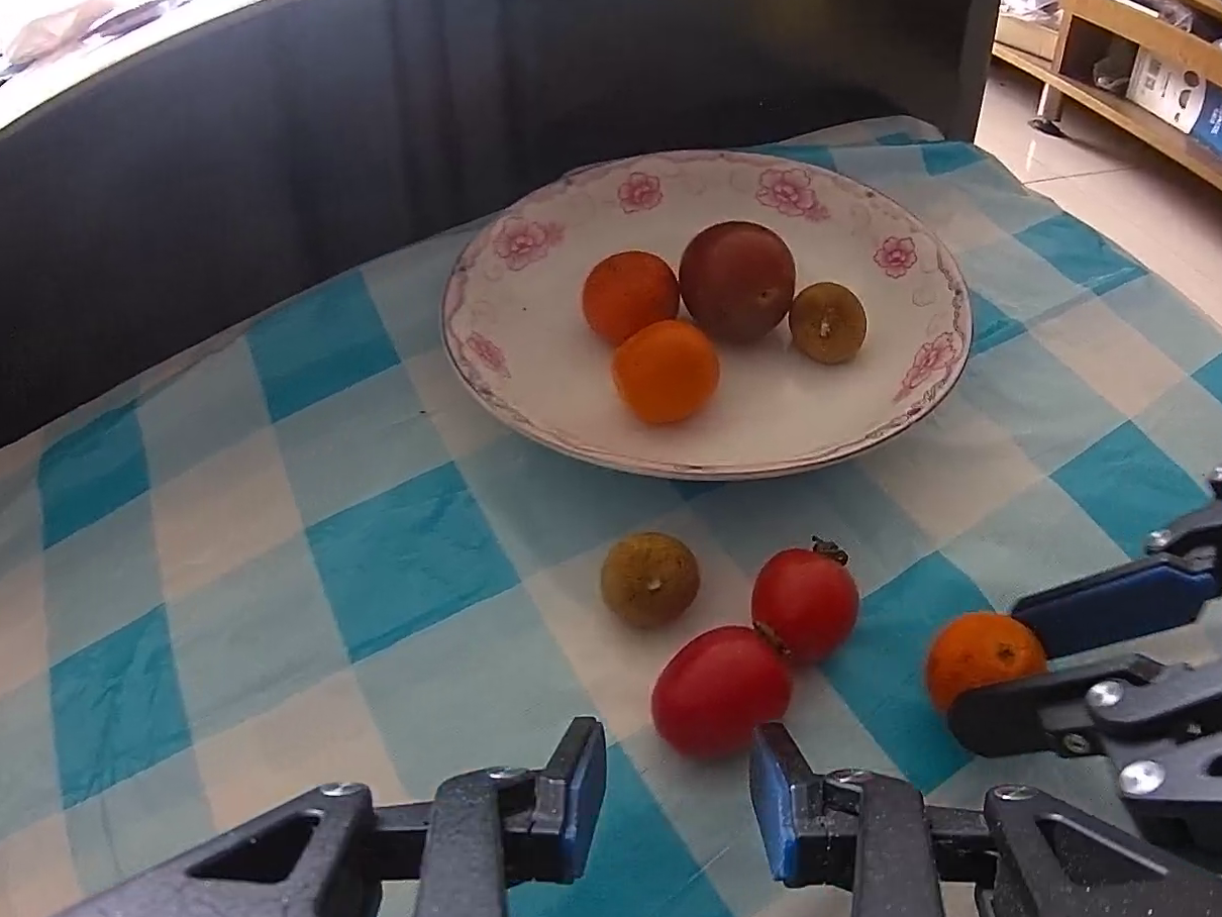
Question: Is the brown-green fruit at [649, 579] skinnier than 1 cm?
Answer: No

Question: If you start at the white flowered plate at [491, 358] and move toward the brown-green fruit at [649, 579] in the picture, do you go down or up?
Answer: Down

